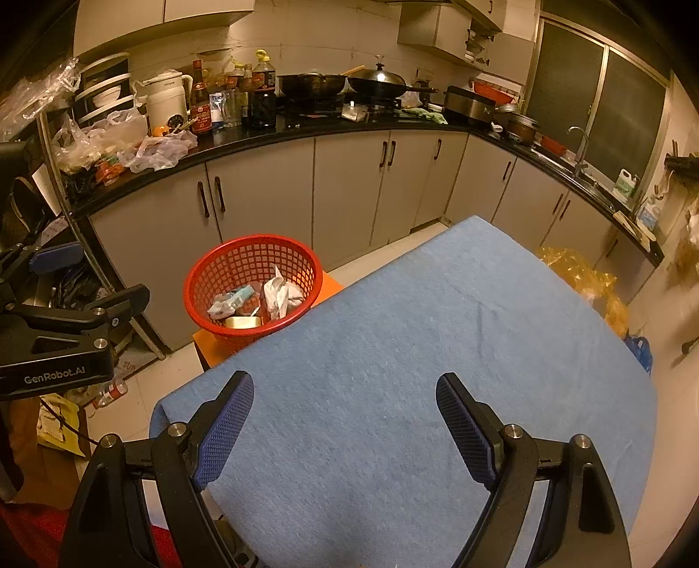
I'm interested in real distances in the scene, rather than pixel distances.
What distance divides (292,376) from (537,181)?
161.8cm

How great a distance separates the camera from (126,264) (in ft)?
2.067

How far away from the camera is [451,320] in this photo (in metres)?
0.349

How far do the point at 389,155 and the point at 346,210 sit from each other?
32.9 centimetres

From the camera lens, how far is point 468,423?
0.081 metres

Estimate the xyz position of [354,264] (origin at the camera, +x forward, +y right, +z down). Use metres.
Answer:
(1.463, 0.063, -0.193)

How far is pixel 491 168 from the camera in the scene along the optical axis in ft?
4.341

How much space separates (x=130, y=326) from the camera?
0.868 m

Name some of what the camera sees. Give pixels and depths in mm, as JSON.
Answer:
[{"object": "blue-clothed desk", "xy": [414, 349], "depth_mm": 315}]

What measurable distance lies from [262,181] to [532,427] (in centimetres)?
92.7

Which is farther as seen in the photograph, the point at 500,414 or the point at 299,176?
the point at 299,176

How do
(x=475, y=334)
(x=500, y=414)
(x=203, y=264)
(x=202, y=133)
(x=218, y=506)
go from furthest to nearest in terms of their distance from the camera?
1. (x=202, y=133)
2. (x=203, y=264)
3. (x=475, y=334)
4. (x=500, y=414)
5. (x=218, y=506)

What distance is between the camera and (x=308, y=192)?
0.958 m

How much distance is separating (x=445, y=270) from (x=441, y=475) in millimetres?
308

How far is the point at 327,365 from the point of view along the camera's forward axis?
0.955 ft

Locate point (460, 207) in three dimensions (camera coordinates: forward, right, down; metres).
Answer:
(1.662, 0.811, -0.640)

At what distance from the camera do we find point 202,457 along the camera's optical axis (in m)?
0.064

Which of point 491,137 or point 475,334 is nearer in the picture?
point 475,334
